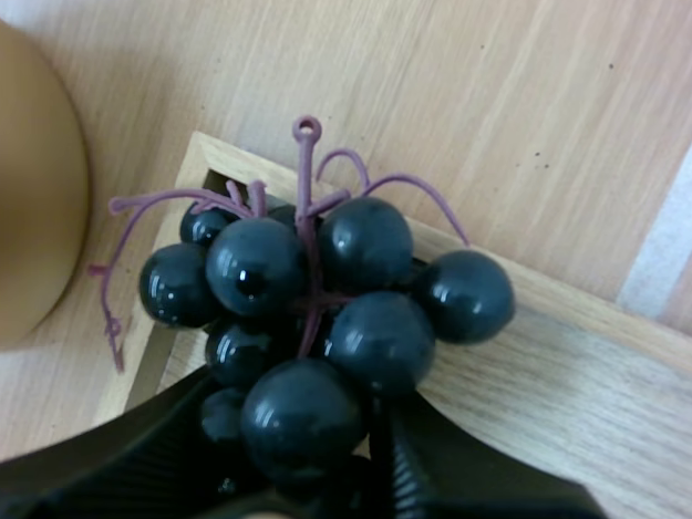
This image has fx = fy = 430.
more distant of the surface at [528, 321] / the surface at [9, 404]:
surface at [9, 404]
the surface at [581, 276] distance from lens (mm):
118
3D dist the surface at [668, 411] to the surface at [9, 404] (mm):
223
depth of the surface at [330, 457] (mm):
78
true distance the surface at [330, 457] to the surface at [623, 65] (mm):
121
spatial distance the surface at [581, 276] to the surface at [528, 321] (mm):
21
the surface at [623, 65] camera depth (mm):
112
the surface at [668, 411] depth (mm):
108
